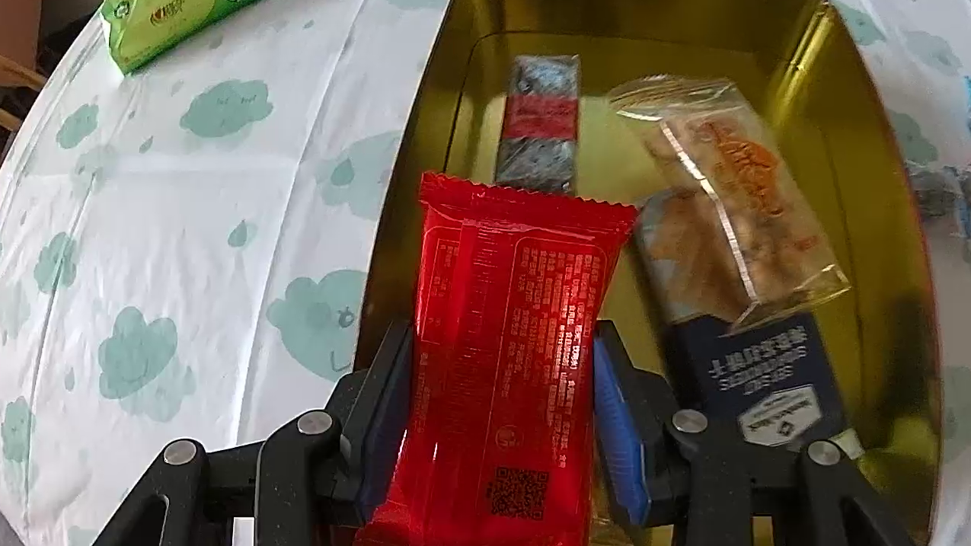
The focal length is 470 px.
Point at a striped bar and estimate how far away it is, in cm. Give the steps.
Location: (539, 122)
Opposite edges: (502, 120), (578, 125)
Span in the image = √((578 - 502)² + (125 - 120)²) = 76 px
True span ≈ 2.6 cm
Distance from the camera = focal length · true span / span in the image = 470 · 2.6 / 76 = 16.1 cm
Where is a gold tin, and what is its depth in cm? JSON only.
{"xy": [879, 169], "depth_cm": 13.6}
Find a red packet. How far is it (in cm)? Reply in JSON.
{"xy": [506, 381], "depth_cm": 10.3}
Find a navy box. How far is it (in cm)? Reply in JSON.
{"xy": [772, 373], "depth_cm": 12.9}
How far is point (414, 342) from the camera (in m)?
0.106
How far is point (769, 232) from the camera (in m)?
0.132
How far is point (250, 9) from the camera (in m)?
0.277
